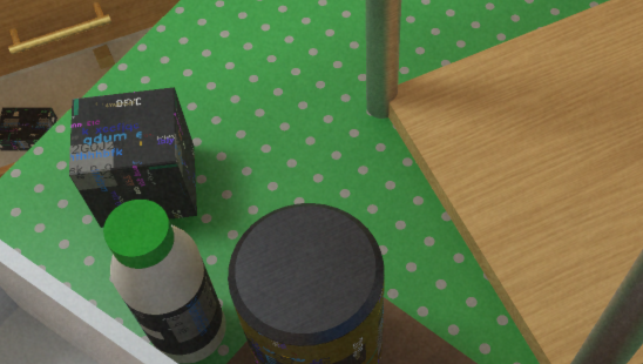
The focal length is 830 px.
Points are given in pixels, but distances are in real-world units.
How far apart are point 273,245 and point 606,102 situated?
26.9 cm

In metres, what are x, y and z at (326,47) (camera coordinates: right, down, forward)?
(0.004, -0.096, 0.602)

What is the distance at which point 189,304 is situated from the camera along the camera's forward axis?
0.42 metres

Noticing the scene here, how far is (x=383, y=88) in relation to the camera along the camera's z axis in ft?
1.77

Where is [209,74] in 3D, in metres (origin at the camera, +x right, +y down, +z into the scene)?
(-0.079, -0.075, 0.594)

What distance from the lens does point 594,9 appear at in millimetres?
585

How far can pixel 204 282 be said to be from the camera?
1.422ft

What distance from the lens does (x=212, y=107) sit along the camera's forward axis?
57.9cm

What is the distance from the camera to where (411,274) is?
506 mm

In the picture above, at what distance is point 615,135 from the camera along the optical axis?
530mm

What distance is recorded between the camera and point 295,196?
0.54 m

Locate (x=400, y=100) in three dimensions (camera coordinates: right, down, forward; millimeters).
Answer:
(52, -54, 553)

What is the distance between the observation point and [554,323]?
0.47m

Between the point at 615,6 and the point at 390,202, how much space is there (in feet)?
0.72

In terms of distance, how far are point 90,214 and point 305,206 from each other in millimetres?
193

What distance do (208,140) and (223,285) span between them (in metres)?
0.11
